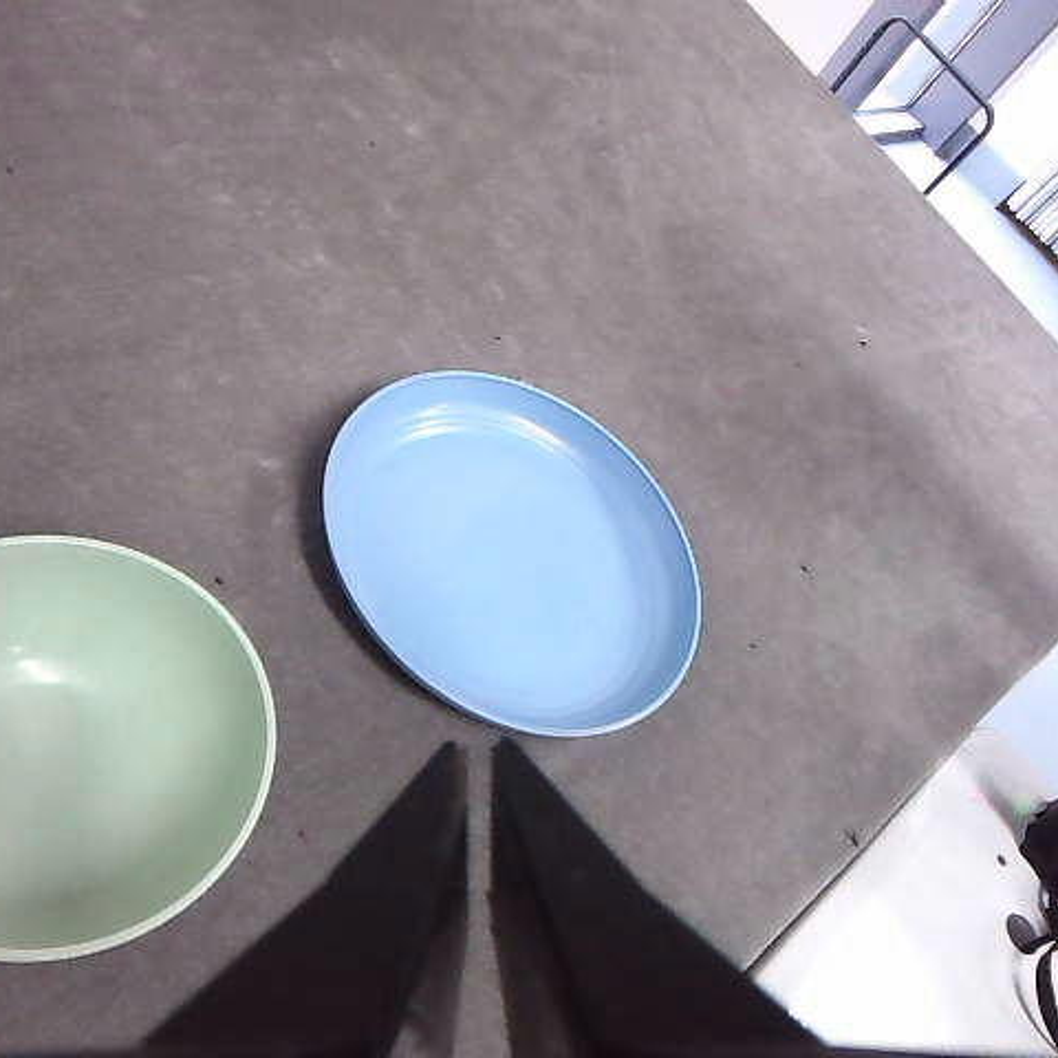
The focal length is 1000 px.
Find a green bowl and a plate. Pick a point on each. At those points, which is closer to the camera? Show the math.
Green bowl: pixel (31, 759), depth ≈ 34.9 cm
Plate: pixel (512, 552), depth ≈ 49.2 cm
Comparison: 34.9 < 49.2
Closer: green bowl
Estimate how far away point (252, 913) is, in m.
0.36
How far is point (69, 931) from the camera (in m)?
0.30
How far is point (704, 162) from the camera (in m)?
0.81
